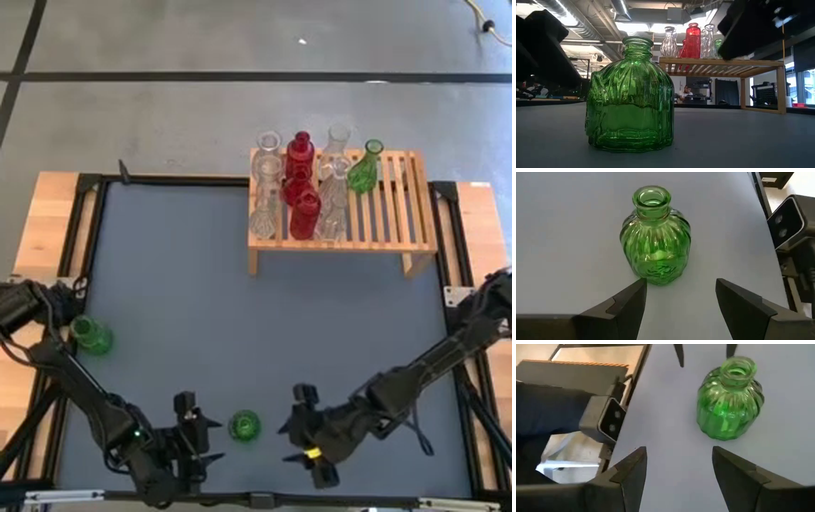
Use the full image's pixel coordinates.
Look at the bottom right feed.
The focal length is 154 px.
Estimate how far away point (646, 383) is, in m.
0.24
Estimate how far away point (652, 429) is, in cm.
20.4
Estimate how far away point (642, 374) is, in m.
0.25
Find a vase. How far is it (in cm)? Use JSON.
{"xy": [729, 399], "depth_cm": 13.6}
